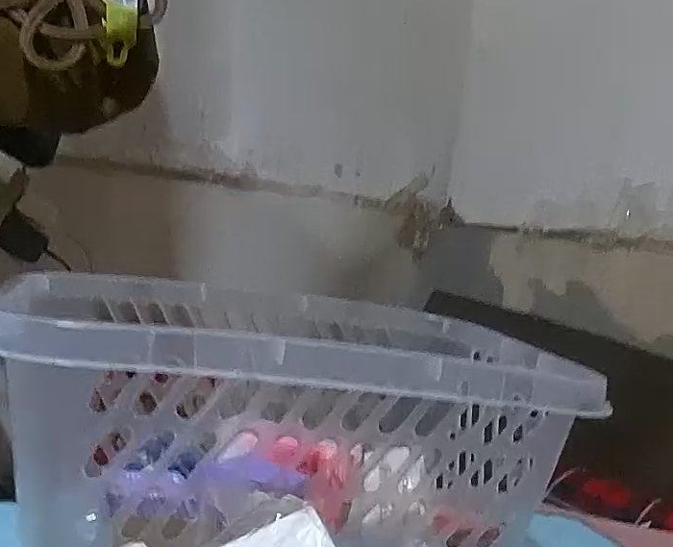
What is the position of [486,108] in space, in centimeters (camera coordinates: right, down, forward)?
(31.4, -35.0, 144.0)

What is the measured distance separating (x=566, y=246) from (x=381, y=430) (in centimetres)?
107.9

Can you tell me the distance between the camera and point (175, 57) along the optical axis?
1062 millimetres

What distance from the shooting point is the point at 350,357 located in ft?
0.88

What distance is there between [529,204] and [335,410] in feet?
3.79

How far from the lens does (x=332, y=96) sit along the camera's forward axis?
1273mm

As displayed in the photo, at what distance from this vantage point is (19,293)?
348mm

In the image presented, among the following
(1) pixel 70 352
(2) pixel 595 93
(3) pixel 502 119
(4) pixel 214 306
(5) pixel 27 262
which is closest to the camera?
(1) pixel 70 352

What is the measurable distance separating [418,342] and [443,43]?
111.9 cm

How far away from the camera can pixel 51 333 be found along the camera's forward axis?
23.4 centimetres

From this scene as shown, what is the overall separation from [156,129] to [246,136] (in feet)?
0.54

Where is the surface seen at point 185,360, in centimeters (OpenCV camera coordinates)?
(-5.3, 3.0, 24.6)

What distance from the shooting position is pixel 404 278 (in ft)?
4.73

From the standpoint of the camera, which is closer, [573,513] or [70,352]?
[70,352]

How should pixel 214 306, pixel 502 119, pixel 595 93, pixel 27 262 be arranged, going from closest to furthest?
pixel 214 306
pixel 27 262
pixel 595 93
pixel 502 119

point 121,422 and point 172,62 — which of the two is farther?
point 172,62

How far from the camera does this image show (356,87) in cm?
130.4

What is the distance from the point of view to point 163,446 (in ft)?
0.86

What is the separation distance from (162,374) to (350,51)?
1134 millimetres

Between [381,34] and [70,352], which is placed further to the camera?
[381,34]

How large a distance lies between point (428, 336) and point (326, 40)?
0.90 metres

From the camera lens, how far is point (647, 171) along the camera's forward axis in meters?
1.17

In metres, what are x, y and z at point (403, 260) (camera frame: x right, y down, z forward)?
(0.133, -0.030, 1.433)
